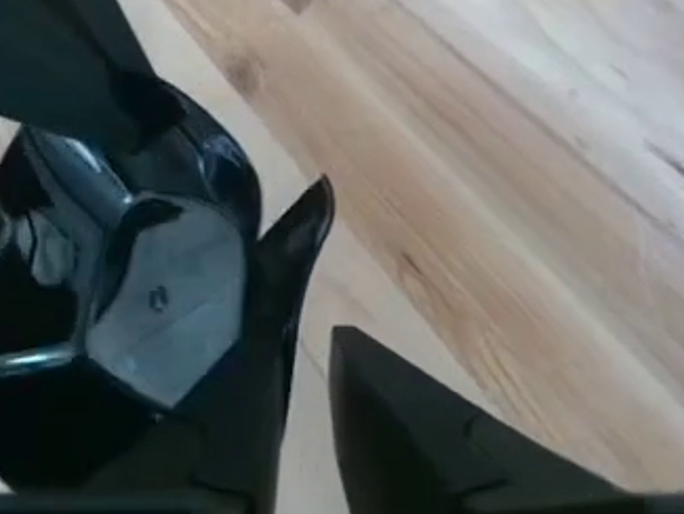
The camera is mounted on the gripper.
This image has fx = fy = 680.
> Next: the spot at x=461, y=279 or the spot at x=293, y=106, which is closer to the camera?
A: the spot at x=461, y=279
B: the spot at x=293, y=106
A
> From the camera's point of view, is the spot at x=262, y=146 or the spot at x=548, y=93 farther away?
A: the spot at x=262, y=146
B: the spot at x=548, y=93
A
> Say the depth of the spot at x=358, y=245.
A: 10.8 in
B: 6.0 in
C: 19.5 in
A
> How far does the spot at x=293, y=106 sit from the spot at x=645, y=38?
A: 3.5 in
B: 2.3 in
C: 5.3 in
C
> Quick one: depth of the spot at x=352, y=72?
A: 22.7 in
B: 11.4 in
B
